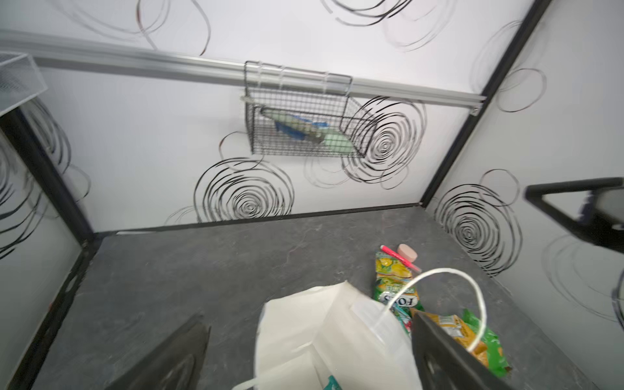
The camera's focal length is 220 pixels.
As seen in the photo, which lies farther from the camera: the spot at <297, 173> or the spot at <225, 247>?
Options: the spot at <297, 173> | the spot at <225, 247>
the spot at <297, 173>
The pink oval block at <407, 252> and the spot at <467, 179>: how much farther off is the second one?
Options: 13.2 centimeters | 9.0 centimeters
13.2 centimeters
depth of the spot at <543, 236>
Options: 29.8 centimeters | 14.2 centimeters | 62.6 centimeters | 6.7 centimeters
62.6 centimeters
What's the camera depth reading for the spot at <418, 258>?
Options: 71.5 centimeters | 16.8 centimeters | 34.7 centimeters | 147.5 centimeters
71.5 centimeters
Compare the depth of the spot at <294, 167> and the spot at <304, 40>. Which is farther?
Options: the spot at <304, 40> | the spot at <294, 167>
the spot at <294, 167>
